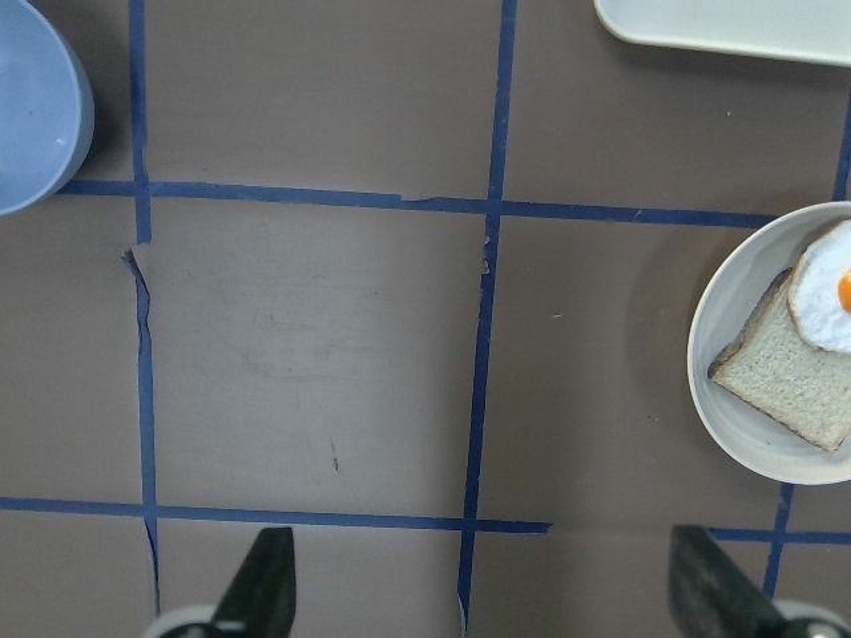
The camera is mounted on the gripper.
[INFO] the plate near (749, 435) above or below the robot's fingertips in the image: Above.
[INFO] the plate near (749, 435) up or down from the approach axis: Down.
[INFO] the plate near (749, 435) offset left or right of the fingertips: Right by 22.0 centimetres.
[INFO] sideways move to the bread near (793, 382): Right by 24.2 centimetres.
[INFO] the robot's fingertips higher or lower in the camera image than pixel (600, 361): Lower.
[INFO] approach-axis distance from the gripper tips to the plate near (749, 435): 28.9 centimetres.
